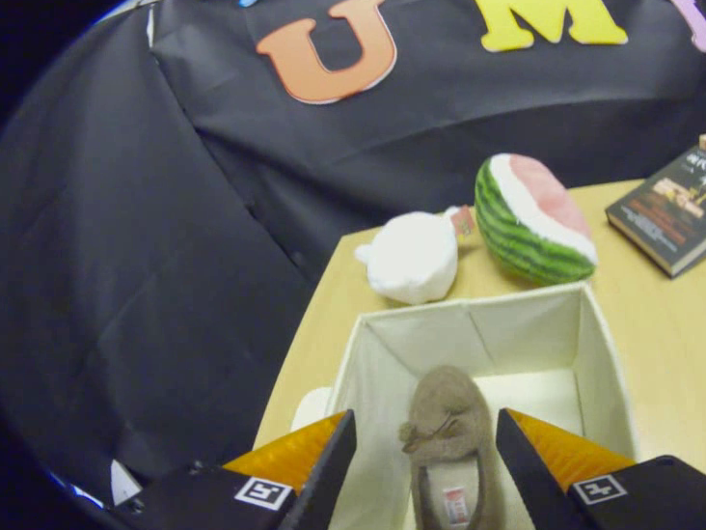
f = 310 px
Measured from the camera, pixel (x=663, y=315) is 23.6 cm away.
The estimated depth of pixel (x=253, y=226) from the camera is 89.5 cm.
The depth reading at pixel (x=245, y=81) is 65.1 cm.
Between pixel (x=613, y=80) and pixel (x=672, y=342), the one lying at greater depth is pixel (x=613, y=80).
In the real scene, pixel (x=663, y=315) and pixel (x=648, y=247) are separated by 12.1 cm, point to point.
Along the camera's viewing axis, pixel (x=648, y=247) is 28.7 cm out.
